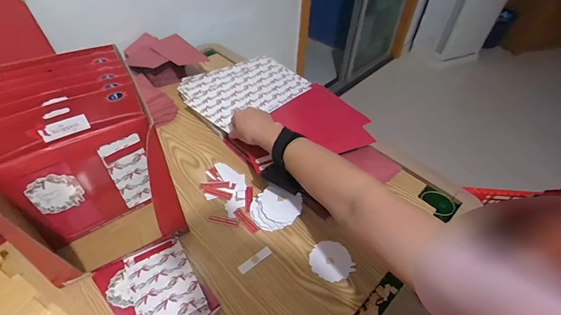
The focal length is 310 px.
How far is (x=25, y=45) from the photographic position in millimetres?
639

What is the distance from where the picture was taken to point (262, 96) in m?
0.718

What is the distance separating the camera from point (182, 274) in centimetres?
43.7

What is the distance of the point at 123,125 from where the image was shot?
0.431 m

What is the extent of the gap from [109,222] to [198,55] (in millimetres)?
474

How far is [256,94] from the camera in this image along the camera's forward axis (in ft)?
2.367

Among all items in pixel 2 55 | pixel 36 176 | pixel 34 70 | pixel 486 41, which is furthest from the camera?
pixel 486 41

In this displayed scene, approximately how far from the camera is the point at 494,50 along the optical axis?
1.999 m

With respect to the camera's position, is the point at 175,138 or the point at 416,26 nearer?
the point at 175,138

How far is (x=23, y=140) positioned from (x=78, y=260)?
20.3cm

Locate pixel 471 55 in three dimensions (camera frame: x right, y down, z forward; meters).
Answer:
(1.385, -0.739, 2.220)

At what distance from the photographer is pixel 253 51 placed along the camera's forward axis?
130.7 cm

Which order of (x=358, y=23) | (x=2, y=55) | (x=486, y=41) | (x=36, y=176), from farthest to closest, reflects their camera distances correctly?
1. (x=486, y=41)
2. (x=358, y=23)
3. (x=2, y=55)
4. (x=36, y=176)

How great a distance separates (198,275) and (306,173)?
230 millimetres

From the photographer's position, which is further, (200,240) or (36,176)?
(200,240)

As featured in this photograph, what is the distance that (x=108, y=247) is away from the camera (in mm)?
485

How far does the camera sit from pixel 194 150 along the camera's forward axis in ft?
2.151

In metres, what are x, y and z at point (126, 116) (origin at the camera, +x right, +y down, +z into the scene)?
(-0.215, -0.058, 0.427)

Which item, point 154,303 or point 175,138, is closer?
point 154,303

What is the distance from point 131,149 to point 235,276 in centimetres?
24.9

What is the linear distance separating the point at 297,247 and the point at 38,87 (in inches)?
17.53

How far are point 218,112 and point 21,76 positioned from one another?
13.10 inches

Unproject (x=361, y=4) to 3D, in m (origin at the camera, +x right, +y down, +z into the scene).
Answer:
(0.458, -0.870, 1.733)
